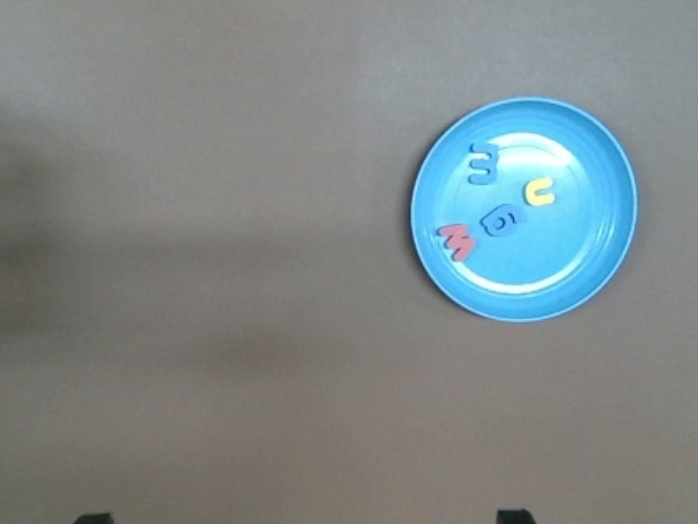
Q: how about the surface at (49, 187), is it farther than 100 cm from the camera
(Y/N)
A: N
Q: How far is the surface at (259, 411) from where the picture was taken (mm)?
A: 637 mm
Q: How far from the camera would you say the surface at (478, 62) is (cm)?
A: 57.2 cm
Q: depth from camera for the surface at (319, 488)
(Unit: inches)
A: 25.6 in
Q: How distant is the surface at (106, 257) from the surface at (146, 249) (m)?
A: 0.041 m
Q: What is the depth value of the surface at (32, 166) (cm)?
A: 60.4 cm
